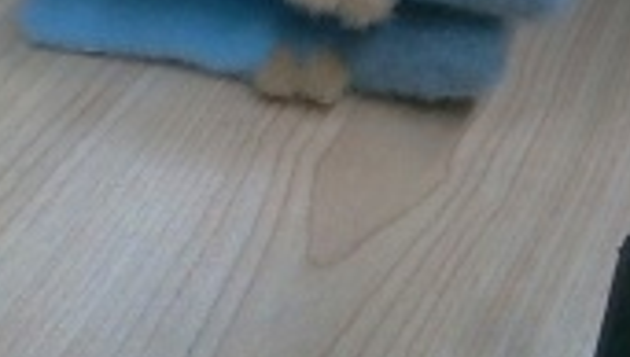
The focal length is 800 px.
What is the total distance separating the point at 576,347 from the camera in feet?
0.46

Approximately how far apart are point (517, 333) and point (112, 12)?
10.6cm

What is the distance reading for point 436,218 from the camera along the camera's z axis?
154 millimetres

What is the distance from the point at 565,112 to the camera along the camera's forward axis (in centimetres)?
17.6

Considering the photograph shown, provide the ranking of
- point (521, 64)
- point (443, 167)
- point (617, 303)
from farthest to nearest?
point (521, 64) → point (443, 167) → point (617, 303)

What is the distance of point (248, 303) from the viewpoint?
0.452 ft

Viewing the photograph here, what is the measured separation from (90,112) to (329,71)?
50 millimetres

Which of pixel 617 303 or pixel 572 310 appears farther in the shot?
pixel 572 310

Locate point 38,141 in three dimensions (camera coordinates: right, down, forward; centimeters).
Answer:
(-5.6, -0.8, 15.8)

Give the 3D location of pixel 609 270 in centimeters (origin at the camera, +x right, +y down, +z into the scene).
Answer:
(4.9, 1.6, 15.0)

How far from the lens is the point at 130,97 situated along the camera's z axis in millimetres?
169

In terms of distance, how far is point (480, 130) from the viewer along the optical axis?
170mm

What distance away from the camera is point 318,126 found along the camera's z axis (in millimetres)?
168

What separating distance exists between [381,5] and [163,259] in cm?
6.1

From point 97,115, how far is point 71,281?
42 mm

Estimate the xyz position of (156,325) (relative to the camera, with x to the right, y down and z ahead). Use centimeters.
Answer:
(-2.7, 2.5, 13.3)

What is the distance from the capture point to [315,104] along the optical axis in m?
0.17

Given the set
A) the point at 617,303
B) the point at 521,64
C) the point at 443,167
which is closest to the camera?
the point at 617,303

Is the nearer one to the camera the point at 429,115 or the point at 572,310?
the point at 572,310

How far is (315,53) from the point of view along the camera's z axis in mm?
170
